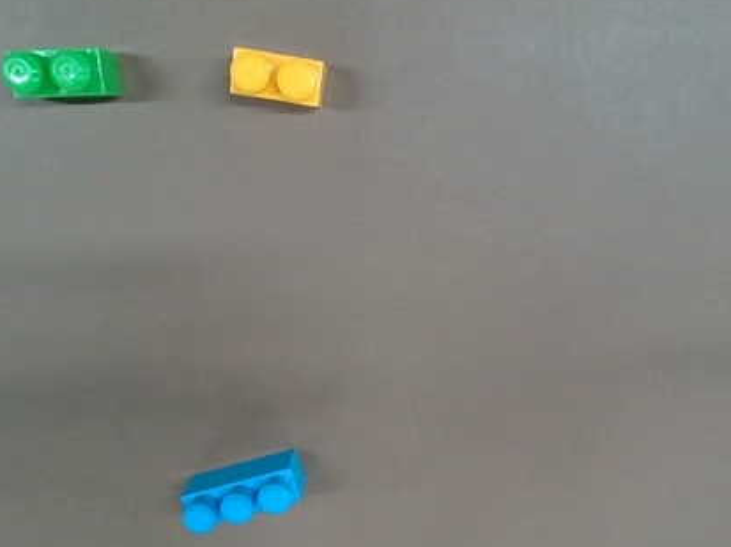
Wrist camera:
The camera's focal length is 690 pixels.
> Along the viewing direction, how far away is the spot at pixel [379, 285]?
Roughly 56.0 centimeters.
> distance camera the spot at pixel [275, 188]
It's roughly 54.5 centimeters from the lens.
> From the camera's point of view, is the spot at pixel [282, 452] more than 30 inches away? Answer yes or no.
No
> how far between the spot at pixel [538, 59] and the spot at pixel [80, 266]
39.2 centimeters or so.
